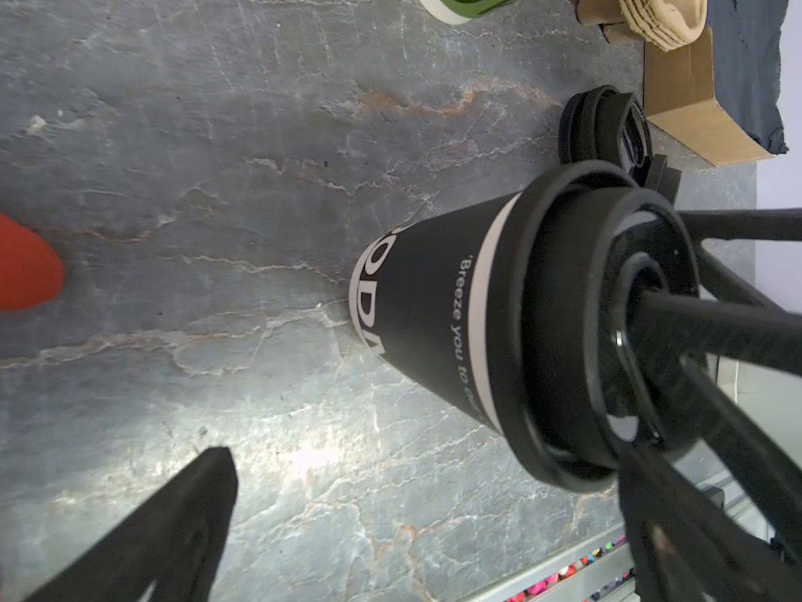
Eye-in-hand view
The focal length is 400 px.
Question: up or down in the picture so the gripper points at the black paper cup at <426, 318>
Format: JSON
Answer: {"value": "up"}

